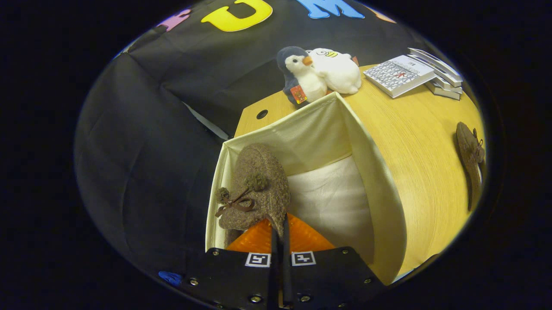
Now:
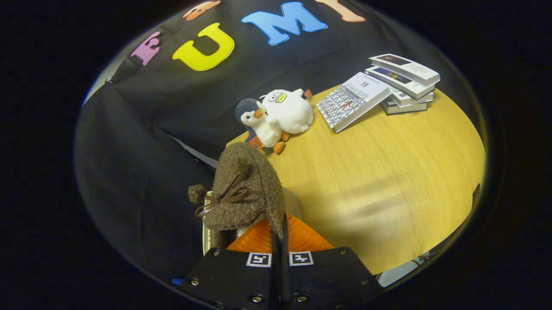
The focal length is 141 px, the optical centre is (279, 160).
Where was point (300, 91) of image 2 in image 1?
[348, 55]
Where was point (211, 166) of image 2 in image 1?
[219, 137]
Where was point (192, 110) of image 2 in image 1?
[211, 69]
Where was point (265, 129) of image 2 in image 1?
[311, 80]
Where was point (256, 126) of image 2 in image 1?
[301, 74]
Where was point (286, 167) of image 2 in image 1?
hidden
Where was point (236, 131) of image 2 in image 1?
[260, 94]
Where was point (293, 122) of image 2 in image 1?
[345, 78]
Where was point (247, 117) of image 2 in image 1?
[294, 60]
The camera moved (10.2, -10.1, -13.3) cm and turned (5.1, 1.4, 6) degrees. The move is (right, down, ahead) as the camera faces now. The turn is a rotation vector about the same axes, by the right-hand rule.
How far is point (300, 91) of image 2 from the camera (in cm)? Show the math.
Match in image 1: (348, 55)
Lens distortion: too large to triangulate
Depth by eye ≈ 46.4 cm
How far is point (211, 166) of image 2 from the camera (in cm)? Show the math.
Match in image 1: (219, 137)
Lens distortion: too large to triangulate
Depth by eye ≈ 103.1 cm
